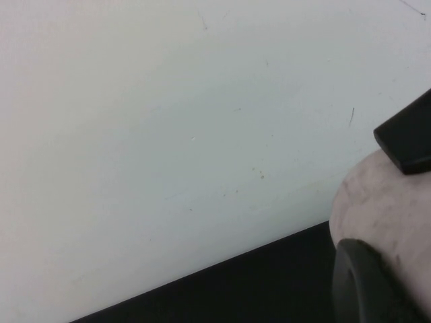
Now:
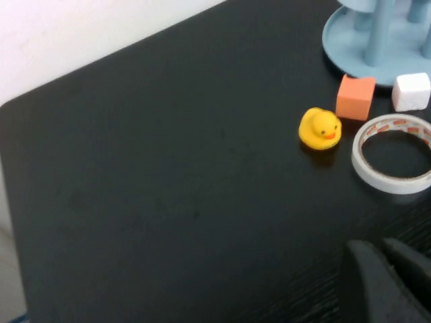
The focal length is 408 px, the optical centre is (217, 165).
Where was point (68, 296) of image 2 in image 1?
out of view
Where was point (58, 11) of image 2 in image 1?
[113, 260]
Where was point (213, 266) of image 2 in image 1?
out of view
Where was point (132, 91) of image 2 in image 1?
out of view
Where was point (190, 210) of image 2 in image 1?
out of view
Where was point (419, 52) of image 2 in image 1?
out of view
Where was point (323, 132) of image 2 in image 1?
out of view
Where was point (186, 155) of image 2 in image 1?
out of view
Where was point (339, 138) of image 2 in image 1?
out of view
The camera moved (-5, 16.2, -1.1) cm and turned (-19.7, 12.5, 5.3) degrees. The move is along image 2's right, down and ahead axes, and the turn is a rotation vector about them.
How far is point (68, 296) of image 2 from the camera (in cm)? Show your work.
Same point in image 1: out of view, so can't triangulate
Depth by eye ≈ 41.2 cm
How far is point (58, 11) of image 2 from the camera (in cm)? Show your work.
Same point in image 1: (113, 260)
Lens distortion: small
With the camera's turn undone = (113, 260) rotated by (19.7, -12.5, -5.3) degrees = (18, 133)
Parallax in y = 133 - 11 = 122 px
Pixels from centre = 133 - 165 = -32 px
Depth = (focal length · move down - pixels from centre · move ahead) / parallax = (408 · 16.2 - (-32) · (-1.1)) / 122 = (6609.6 - 35.2) / 122 = 6574.4 / 122 = 53.9 cm
